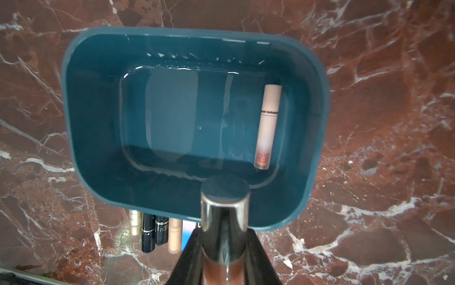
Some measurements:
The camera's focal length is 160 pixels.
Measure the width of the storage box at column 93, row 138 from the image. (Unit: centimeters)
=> Close to 16.5 cm.
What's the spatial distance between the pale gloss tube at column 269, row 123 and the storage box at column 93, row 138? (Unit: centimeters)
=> They're about 20.6 cm apart.
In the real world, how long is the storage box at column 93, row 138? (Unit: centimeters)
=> Looks like 24.5 cm.
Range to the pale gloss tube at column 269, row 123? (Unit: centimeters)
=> The pale gloss tube at column 269, row 123 sits about 18.1 cm away.
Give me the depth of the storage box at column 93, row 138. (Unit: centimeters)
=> Roughly 18.8 cm from the viewpoint.
